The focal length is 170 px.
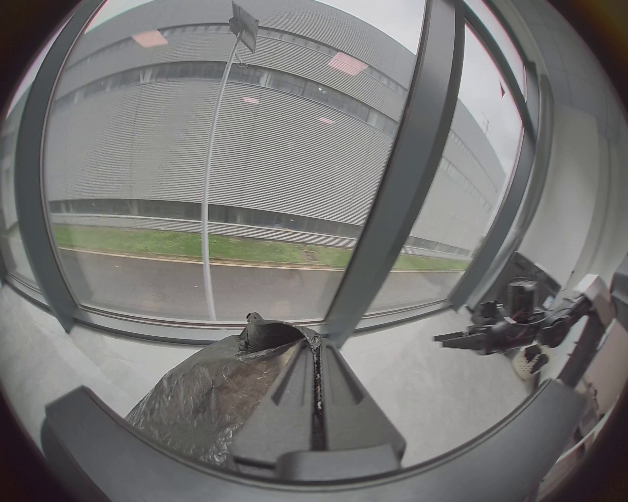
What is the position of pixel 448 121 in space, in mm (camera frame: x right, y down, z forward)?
(401, -388, 340)

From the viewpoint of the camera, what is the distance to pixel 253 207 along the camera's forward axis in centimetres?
48.0

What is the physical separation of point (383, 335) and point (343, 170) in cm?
100.1

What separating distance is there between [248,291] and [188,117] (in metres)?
0.61

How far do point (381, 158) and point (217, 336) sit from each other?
0.98 meters

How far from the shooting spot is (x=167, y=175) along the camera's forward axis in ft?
1.13

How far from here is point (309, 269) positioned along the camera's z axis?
2.217ft

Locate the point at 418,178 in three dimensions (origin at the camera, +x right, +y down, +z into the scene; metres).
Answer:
(0.311, -0.218, 0.434)

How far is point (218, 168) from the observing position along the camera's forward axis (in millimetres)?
390

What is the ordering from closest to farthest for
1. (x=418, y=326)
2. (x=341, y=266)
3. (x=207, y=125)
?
(x=207, y=125), (x=341, y=266), (x=418, y=326)

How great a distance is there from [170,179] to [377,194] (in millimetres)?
666

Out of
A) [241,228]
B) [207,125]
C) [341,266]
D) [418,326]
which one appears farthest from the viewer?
[418,326]

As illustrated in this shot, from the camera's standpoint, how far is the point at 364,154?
0.50 m

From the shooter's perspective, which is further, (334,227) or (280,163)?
(334,227)

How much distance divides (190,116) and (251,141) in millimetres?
184

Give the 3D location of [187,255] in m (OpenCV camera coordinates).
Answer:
(-0.415, 0.013, 0.477)

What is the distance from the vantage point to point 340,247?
2.194ft

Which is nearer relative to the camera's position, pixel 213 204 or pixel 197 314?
pixel 213 204

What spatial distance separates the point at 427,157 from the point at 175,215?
757 millimetres

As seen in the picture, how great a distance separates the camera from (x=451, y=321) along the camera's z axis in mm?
1251

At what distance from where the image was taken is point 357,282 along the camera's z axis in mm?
642

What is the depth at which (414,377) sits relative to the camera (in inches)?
28.72

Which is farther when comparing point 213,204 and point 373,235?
point 373,235
